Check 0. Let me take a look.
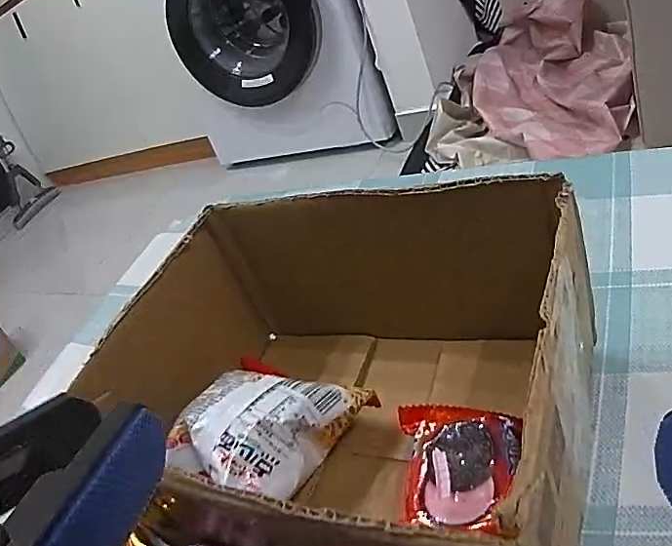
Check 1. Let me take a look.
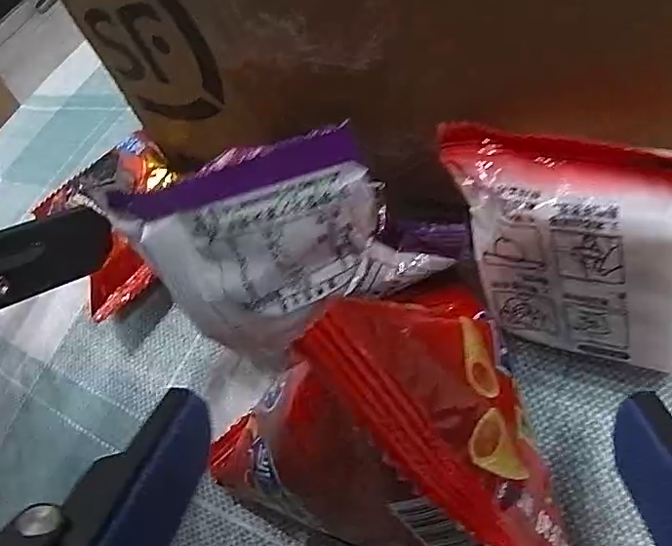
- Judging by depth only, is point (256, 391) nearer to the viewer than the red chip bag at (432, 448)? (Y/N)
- N
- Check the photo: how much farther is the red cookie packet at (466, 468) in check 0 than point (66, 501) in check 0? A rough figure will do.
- about 0.15 meters
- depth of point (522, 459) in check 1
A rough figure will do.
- about 0.11 meters
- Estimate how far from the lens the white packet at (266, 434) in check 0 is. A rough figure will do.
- about 0.27 meters
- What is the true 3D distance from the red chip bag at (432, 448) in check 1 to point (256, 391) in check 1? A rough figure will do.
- about 0.11 meters
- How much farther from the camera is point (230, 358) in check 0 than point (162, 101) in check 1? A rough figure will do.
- 0.16 meters
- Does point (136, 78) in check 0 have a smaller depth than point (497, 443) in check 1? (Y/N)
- N
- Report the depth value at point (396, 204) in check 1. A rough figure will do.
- about 0.18 meters
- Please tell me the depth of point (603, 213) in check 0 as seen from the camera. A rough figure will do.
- about 0.40 meters
